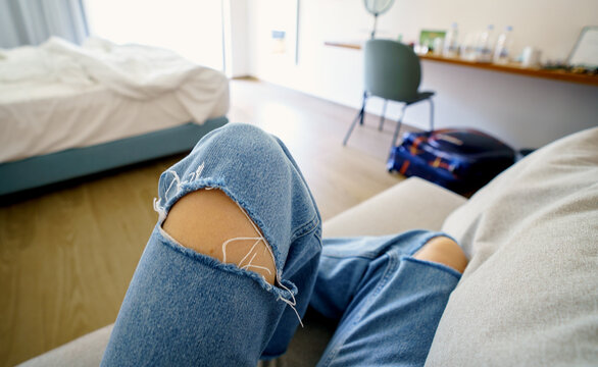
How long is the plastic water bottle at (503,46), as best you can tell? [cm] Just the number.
23
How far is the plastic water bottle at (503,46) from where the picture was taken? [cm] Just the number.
213
